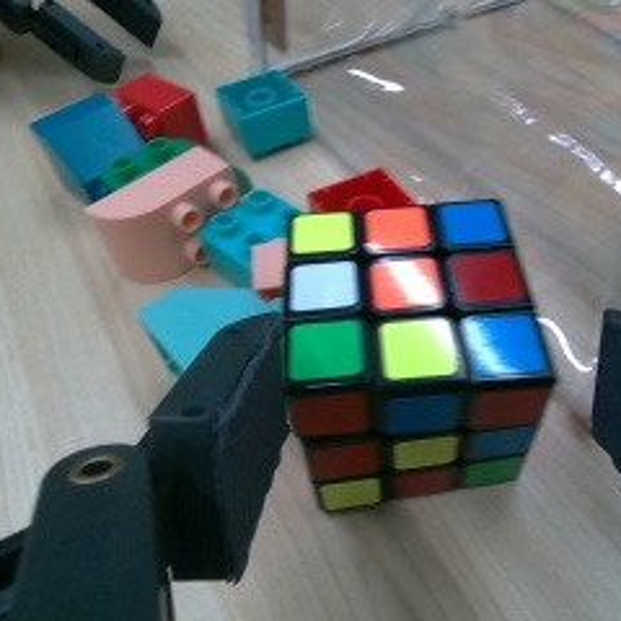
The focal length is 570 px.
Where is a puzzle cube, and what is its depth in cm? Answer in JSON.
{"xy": [402, 342], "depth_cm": 12.3}
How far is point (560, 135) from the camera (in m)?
0.264
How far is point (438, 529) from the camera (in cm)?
15.0
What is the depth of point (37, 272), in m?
0.214
